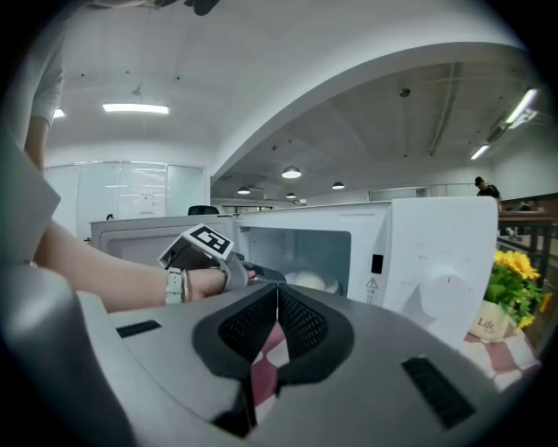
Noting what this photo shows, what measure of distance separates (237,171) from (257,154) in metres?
1.370

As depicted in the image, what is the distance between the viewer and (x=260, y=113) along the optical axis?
1.443 meters

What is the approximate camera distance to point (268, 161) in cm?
439.9

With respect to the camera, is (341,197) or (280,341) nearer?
(280,341)

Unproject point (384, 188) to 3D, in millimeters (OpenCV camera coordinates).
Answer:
(4017, -1295, 4159)

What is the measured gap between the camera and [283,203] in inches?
266.09

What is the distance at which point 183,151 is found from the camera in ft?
8.036

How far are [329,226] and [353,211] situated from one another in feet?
0.121

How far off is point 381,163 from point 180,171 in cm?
635.1

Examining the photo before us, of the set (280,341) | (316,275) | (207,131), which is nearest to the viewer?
(280,341)

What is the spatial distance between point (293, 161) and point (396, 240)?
5.017 m

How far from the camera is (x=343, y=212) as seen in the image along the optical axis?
0.489ft

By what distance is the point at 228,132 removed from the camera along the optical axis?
2.260 meters

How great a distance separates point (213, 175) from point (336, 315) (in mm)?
3510

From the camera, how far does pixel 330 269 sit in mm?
420

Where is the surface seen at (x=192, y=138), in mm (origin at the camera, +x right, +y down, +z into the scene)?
(-2109, -2014, 2501)

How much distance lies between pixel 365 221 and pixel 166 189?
3.484 m

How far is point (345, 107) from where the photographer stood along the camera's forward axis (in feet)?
6.746

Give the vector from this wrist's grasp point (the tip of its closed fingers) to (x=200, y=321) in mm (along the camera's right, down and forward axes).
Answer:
(-34, -2, -55)

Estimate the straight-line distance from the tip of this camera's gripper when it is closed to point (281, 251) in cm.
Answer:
37.9

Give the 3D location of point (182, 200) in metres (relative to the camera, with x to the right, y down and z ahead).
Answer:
(-2.238, -0.498, 2.603)

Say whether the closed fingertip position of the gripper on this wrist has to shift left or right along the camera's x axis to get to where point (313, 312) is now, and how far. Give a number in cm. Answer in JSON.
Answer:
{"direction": "right", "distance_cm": 2.7}

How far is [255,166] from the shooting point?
474.7 cm

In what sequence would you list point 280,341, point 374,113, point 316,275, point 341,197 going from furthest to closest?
point 341,197, point 374,113, point 316,275, point 280,341

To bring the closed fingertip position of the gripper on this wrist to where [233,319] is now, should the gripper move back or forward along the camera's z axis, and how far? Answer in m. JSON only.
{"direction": "back", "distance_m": 0.046}

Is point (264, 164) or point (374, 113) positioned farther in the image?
point (264, 164)

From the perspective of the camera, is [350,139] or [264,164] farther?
[264,164]
